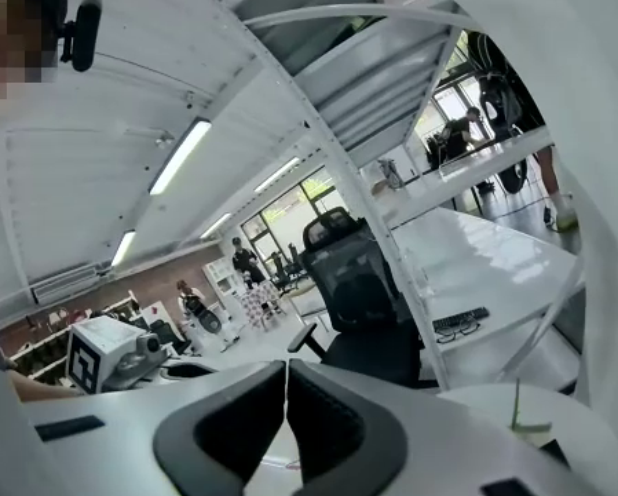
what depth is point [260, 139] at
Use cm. 330.4 cm
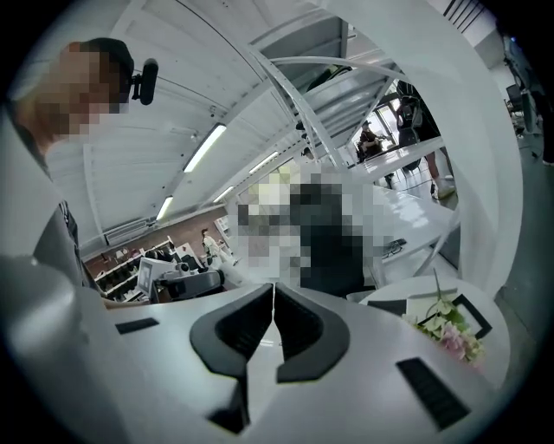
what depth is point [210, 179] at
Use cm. 383.6 cm
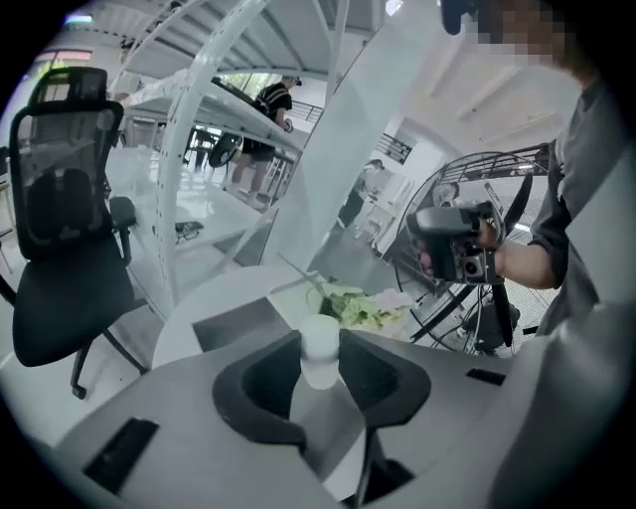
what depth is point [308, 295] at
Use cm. 27.4 cm
